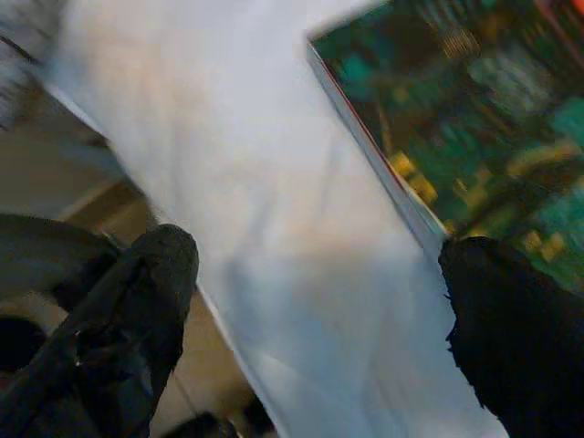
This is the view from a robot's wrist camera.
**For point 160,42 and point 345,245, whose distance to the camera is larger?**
Point 160,42

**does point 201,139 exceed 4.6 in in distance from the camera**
Yep

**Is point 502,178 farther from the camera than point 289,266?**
Nope

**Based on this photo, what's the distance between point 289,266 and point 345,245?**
1.1 in

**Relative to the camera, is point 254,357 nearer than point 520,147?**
Nope

